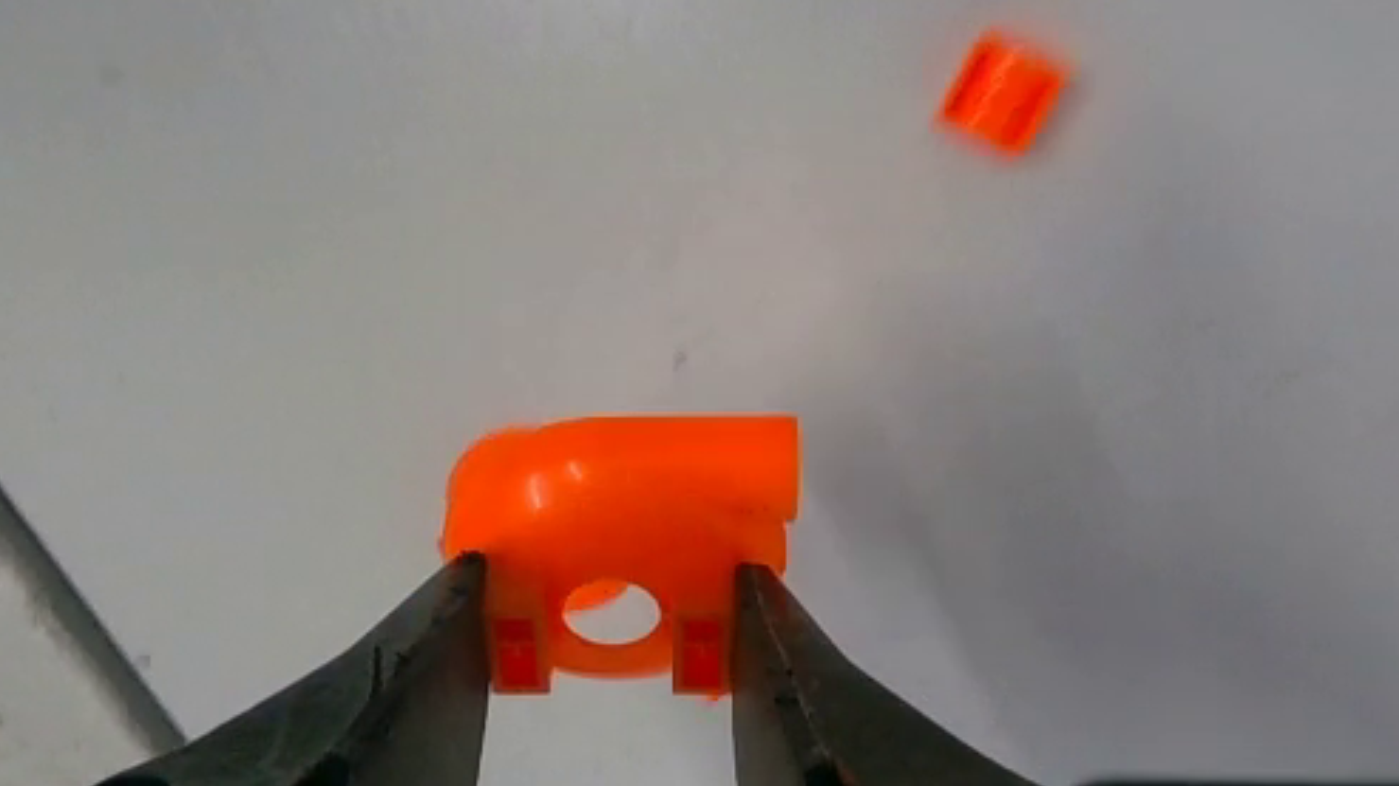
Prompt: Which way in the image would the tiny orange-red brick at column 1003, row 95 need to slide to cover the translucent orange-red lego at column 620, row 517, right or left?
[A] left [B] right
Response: A

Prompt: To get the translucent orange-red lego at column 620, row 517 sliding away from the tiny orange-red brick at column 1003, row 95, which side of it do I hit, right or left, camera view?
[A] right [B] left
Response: A

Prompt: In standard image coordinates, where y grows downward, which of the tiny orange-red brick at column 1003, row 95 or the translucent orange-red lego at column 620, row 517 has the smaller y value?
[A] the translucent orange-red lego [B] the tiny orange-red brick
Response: B

